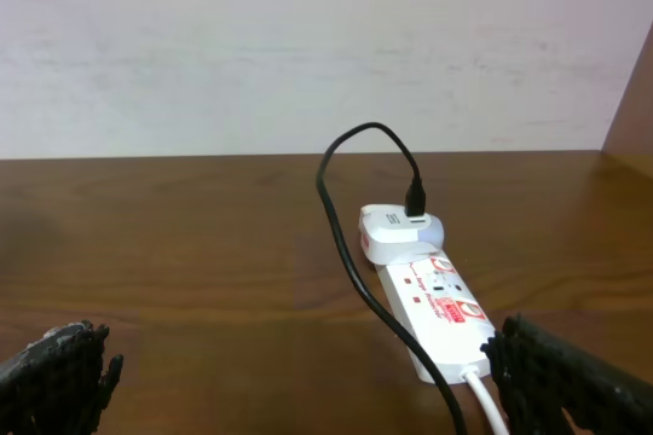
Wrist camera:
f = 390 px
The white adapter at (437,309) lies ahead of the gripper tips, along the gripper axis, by 17.0 cm.
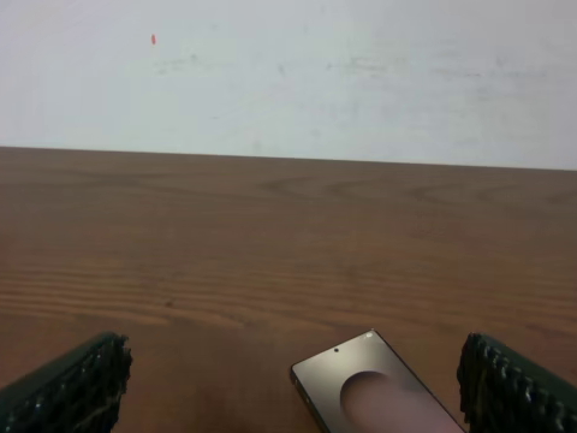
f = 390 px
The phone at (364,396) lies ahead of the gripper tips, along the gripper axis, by 11.4 cm.
